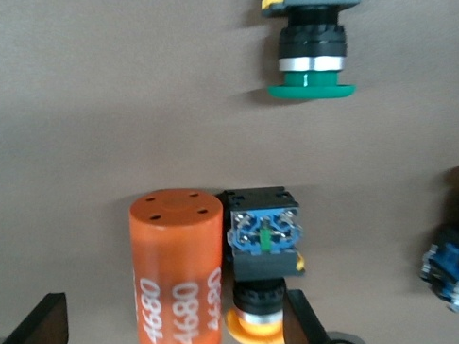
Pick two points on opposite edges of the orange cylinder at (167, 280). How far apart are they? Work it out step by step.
True span: about 4.2 cm
Endpoints: (134, 280), (220, 280)
Span in pixels = 220 - 134 = 86 px
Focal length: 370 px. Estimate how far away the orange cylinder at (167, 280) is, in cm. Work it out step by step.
Depth = focal length * true span / span in pixels = 370 * 4.2 / 86 = 18.1 cm
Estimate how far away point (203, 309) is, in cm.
17.6
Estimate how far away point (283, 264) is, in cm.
18.4
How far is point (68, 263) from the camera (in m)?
0.20
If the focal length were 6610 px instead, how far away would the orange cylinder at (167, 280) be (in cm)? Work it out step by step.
Depth = focal length * true span / span in pixels = 6610 * 4.2 / 86 = 322.8 cm
